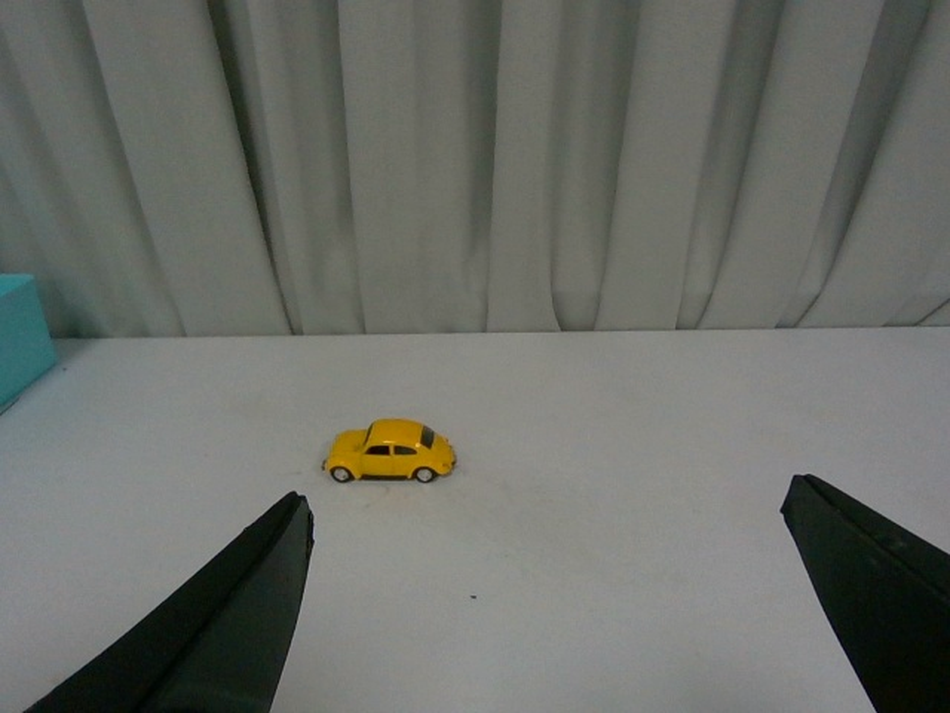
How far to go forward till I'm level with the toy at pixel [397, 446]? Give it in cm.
28.8 cm
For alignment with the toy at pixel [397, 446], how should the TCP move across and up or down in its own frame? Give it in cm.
7.0 cm to the left / 21.5 cm down
